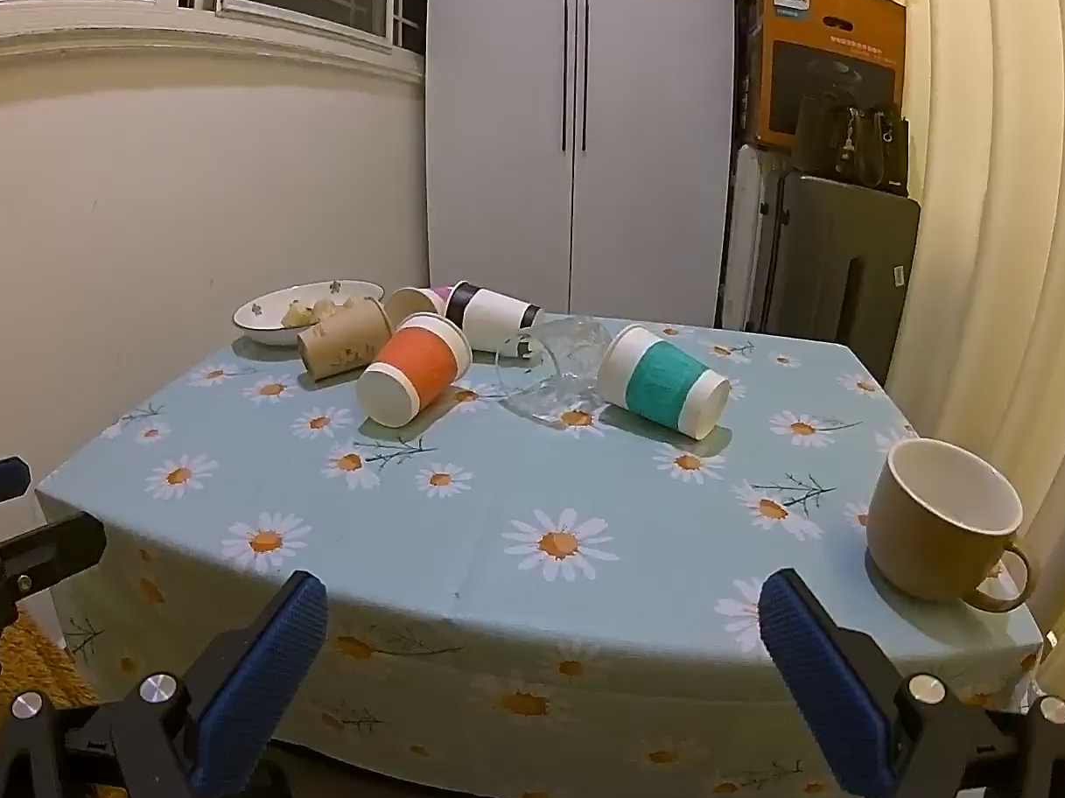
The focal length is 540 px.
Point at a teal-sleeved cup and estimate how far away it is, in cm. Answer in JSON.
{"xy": [650, 375], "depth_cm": 40.8}
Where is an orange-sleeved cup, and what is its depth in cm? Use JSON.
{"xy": [426, 352], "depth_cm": 43.1}
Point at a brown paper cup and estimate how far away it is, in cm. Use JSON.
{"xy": [349, 339], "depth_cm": 49.7}
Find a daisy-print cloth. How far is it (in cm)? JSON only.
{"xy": [543, 633], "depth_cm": 25.5}
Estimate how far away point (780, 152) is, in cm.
122.0
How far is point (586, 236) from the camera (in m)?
1.69
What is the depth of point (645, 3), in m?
1.26
